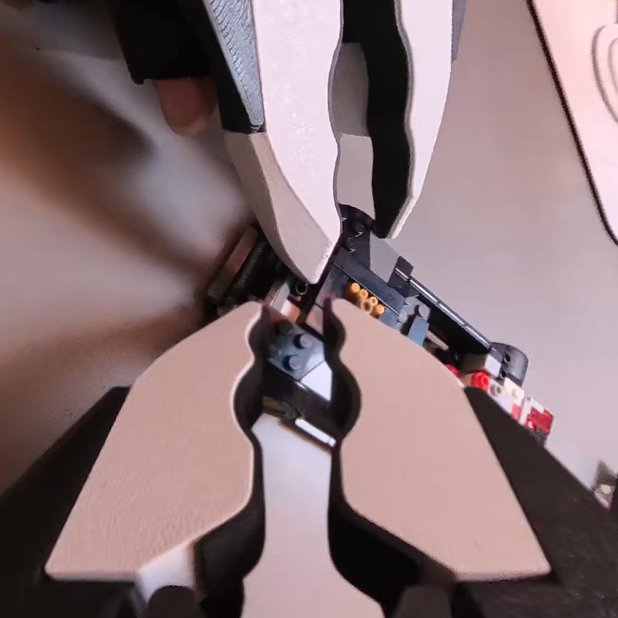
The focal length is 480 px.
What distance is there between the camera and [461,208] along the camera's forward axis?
0.251 m

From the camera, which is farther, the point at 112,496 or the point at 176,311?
the point at 176,311

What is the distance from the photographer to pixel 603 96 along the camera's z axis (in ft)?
1.121

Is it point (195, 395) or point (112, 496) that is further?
point (195, 395)

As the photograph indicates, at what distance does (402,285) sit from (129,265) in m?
0.097

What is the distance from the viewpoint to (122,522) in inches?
2.63

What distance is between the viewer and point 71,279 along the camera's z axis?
0.489ft

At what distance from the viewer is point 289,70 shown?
0.115 m

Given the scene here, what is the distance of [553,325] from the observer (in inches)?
10.70

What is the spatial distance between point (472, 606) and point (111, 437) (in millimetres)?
61

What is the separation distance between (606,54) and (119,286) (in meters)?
0.366

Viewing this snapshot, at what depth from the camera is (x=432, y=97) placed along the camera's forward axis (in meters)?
0.154

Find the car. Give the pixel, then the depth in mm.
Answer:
[426, 317], 187 mm

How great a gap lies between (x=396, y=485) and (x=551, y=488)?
0.024 metres

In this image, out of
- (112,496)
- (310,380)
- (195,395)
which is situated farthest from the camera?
(310,380)

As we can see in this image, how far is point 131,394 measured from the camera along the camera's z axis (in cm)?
9.2

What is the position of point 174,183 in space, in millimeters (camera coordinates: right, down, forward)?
(-48, -44, 174)

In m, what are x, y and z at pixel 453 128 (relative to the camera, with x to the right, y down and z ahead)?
(0.075, -0.093, 0.260)
